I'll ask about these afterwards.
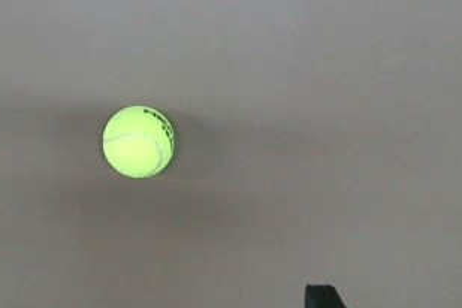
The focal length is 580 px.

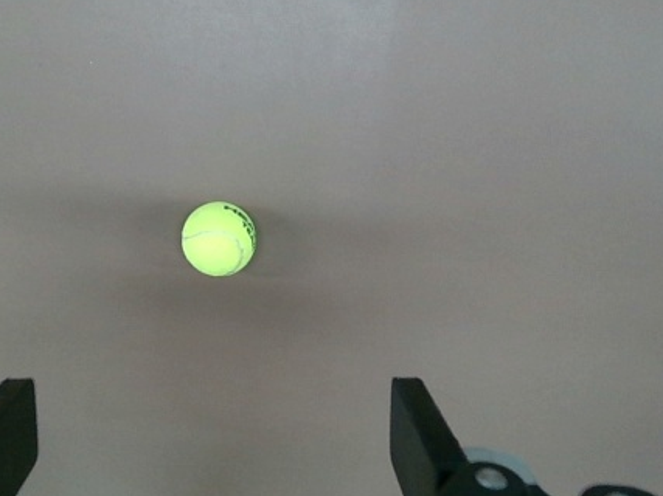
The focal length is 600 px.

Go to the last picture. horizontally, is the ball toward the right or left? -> left
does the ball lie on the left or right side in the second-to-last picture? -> left
